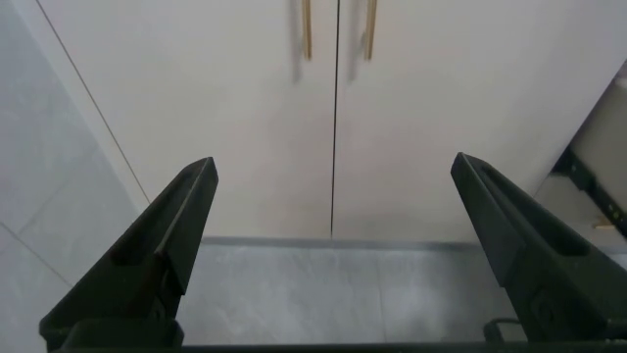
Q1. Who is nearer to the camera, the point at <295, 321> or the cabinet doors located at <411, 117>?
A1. The cabinet doors located at <411, 117>

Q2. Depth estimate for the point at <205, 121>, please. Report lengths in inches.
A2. About 20.6 in

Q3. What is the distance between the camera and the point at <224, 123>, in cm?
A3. About 52.6 cm

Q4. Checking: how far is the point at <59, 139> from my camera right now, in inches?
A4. About 19.4 in

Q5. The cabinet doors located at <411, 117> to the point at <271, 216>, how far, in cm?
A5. About 35.1 cm

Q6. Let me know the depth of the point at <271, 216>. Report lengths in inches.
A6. About 27.0 in

